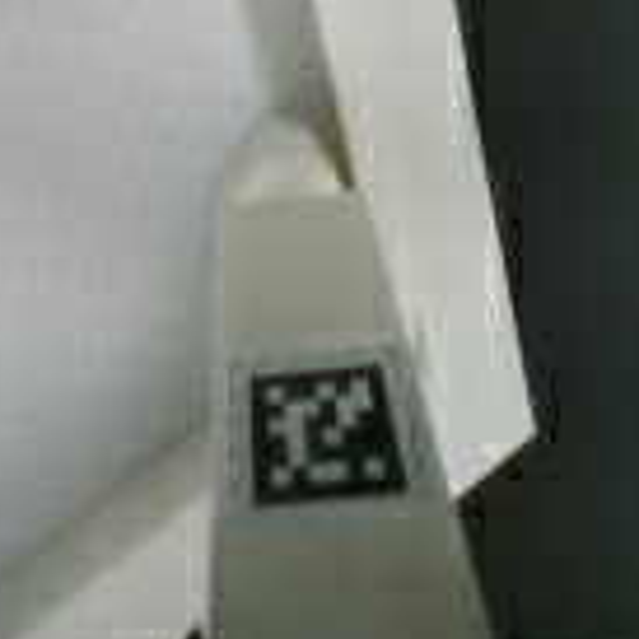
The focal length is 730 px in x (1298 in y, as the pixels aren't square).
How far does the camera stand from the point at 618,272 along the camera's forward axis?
207mm

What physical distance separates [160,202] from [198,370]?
1.07 inches

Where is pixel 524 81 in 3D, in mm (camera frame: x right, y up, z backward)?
(53, 35, -193)

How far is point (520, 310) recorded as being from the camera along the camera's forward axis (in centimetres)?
20.5

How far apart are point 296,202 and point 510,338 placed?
5.8 cm

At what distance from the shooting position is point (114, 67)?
0.586 ft

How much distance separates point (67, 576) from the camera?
0.185 m

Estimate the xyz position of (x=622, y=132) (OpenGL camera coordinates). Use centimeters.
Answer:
(8.1, 2.8, -19.9)

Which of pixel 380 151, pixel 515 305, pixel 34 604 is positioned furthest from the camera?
pixel 515 305

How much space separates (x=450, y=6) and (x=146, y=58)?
73 mm

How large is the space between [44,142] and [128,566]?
0.062 metres

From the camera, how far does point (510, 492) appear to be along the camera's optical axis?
215 mm

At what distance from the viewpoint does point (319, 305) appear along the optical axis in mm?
119

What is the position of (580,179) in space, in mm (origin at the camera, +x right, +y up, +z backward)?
(70, 21, -200)

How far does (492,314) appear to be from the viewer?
17.6cm

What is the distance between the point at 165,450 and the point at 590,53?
12.7 cm

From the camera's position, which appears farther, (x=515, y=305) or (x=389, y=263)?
(x=515, y=305)

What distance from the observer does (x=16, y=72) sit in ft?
0.578

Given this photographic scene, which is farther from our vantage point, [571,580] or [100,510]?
[571,580]

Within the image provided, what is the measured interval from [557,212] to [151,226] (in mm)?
108

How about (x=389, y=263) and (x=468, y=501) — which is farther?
(x=468, y=501)

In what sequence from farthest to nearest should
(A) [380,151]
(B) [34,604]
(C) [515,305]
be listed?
(C) [515,305] > (B) [34,604] > (A) [380,151]

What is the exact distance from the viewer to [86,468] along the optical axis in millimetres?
196
